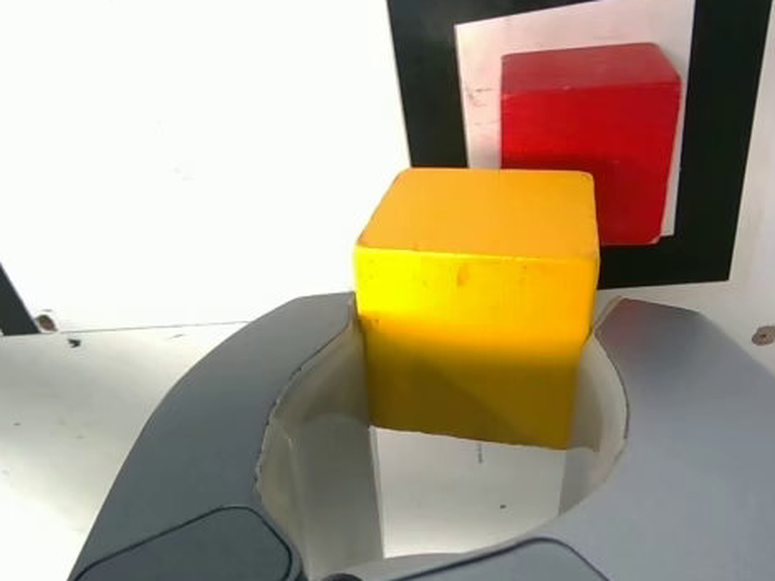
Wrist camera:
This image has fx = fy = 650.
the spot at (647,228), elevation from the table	4.0 centimetres
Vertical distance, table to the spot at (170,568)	16.2 centimetres
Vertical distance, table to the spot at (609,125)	4.0 centimetres
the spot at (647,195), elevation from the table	4.0 centimetres
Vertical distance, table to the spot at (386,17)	0.0 centimetres
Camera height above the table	19.9 centimetres
